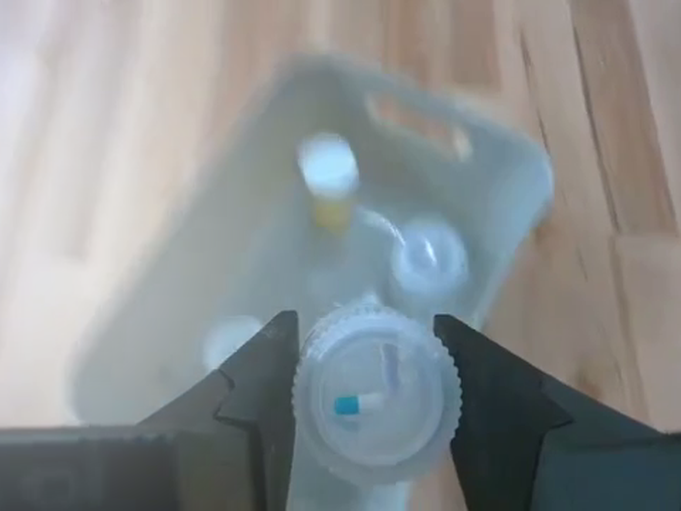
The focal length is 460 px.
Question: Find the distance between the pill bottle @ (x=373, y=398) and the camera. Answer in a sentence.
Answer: It's roughly 8.2 centimetres from the lens.

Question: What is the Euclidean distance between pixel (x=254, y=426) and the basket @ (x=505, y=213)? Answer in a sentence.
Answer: I'd say 19.1 centimetres.

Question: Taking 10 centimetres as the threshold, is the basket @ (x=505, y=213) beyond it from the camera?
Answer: yep

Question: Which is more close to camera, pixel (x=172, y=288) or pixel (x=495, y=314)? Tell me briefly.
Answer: Going with pixel (x=172, y=288).

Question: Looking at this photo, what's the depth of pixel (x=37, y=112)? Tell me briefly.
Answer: Maybe 30.5 centimetres.

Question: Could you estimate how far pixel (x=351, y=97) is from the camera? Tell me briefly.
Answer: Around 23.3 centimetres.

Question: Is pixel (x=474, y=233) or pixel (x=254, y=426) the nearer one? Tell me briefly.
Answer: Pixel (x=254, y=426), by the look of it.

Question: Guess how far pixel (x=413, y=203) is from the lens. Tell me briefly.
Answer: About 27.9 centimetres.

